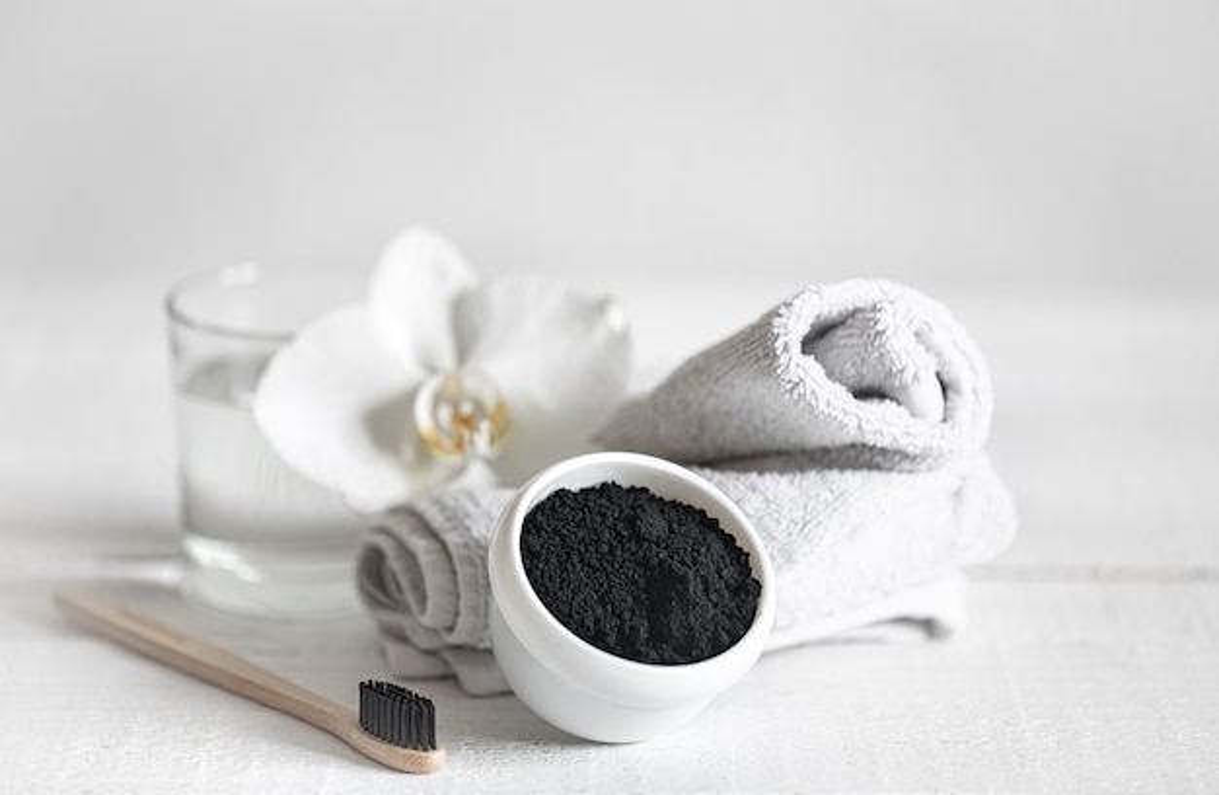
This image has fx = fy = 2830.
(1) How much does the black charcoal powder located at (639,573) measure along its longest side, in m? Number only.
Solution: 0.056
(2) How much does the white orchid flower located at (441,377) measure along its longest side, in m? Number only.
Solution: 0.099
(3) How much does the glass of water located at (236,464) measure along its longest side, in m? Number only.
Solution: 0.090
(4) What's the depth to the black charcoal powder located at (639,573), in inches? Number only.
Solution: 25.1
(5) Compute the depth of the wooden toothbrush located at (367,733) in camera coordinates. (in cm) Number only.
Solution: 64.9
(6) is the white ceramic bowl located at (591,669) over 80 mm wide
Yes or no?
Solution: no
